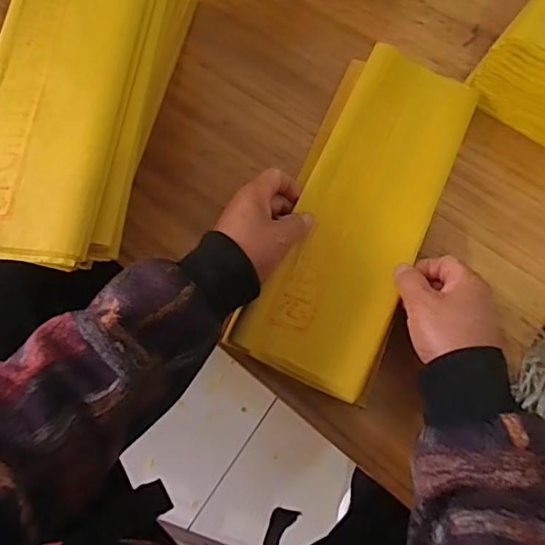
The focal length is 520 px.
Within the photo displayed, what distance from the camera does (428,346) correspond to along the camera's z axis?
38.4 cm

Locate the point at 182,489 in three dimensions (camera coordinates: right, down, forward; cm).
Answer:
(-14.2, 31.9, 84.9)

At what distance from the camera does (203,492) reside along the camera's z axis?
0.850 m

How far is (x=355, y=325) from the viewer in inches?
16.60

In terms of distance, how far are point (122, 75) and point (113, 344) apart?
20.4cm

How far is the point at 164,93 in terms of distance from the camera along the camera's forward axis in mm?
511

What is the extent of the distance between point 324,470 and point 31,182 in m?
0.681

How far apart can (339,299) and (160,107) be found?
266mm

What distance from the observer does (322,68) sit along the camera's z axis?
0.531 m

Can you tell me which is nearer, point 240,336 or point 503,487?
point 503,487

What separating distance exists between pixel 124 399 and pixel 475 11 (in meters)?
0.533

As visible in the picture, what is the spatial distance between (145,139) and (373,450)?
340mm

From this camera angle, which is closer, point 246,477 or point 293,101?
point 293,101

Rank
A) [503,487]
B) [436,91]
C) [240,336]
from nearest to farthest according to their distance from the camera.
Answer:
[503,487], [240,336], [436,91]

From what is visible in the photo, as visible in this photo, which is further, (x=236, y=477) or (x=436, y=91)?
(x=236, y=477)

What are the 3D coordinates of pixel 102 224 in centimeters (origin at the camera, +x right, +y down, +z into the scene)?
(-12.3, -3.8, 36.5)

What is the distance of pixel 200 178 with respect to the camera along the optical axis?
0.496m

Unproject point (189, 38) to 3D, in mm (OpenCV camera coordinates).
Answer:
(-94, -262, 539)

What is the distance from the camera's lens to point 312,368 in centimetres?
41.8

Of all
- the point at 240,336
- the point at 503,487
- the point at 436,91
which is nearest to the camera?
the point at 503,487

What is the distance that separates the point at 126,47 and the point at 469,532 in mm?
397

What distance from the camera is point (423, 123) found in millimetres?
466

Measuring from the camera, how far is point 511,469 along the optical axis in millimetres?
322
